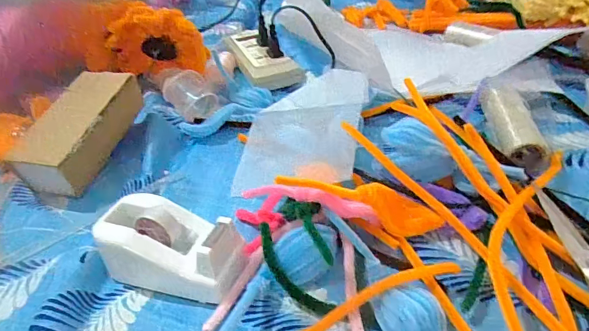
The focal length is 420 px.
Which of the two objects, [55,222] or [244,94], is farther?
[244,94]

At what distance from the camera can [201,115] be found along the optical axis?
1.638 ft

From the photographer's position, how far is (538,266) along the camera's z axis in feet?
0.930

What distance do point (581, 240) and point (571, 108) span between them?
0.229 meters

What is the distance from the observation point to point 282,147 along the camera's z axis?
415 millimetres

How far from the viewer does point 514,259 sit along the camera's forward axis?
304mm

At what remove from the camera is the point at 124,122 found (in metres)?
0.434

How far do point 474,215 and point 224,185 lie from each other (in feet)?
0.703

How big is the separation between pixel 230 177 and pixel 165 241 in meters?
0.117

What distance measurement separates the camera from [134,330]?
10.75 inches

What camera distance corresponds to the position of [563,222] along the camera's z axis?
30.6 centimetres

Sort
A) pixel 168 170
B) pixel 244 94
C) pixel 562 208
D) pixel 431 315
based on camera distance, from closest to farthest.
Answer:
pixel 431 315
pixel 562 208
pixel 168 170
pixel 244 94

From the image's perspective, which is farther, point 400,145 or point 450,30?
point 450,30

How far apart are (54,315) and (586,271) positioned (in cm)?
34.6

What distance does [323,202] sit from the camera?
0.308 metres

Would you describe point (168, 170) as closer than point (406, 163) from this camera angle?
No

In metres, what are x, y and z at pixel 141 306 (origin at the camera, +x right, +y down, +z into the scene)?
(-0.105, 0.097, 0.289)

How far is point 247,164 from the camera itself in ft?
1.344

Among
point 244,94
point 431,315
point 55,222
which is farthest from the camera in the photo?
point 244,94

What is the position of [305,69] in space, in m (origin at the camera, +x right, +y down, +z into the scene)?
(0.014, -0.128, 0.560)

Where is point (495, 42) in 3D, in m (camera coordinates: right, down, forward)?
(0.269, -0.165, 0.560)

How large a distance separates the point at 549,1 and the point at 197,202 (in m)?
0.543

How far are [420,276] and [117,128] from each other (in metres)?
0.320
